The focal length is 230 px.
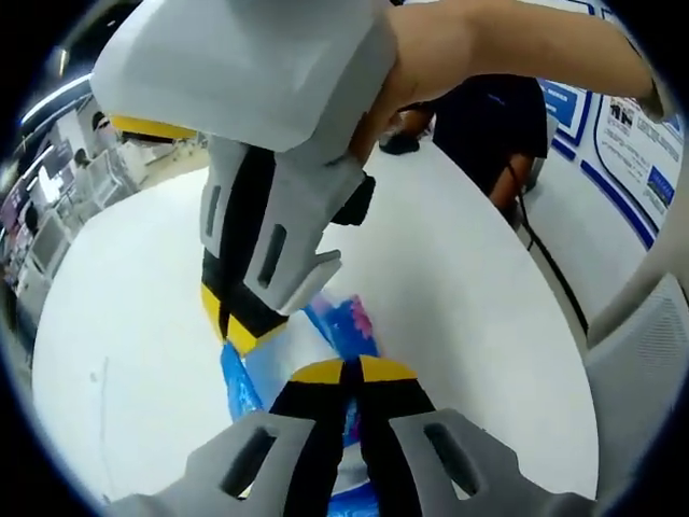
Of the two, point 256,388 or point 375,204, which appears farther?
point 375,204

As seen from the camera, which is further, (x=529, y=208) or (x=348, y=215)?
(x=529, y=208)

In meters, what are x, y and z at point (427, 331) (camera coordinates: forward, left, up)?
(0.180, -0.064, -0.063)

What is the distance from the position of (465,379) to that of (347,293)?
0.131 metres

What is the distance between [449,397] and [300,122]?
0.623ft

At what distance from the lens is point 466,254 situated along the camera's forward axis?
235 millimetres

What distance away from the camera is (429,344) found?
0.565 ft

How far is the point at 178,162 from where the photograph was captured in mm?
2509

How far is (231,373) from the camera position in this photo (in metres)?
0.101

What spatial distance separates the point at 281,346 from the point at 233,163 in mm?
146

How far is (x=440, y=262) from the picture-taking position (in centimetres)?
22.9

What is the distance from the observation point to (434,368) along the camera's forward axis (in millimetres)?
157

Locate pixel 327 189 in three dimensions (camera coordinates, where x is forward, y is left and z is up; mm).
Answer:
(63, 7, 19)

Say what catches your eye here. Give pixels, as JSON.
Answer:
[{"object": "dark shirt", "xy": [487, 119]}]

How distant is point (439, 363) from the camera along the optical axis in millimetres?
160

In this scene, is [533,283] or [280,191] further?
[533,283]

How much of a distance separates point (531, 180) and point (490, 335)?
3.301 ft

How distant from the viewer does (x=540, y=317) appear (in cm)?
17.6
